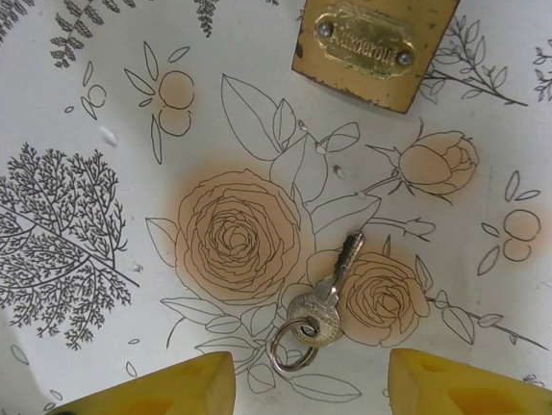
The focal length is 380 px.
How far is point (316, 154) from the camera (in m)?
0.099
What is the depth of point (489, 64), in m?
0.090
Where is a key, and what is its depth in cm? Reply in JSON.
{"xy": [316, 307], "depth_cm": 10.5}
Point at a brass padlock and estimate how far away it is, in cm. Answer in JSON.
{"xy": [367, 47], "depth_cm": 7.8}
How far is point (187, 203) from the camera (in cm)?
10.7
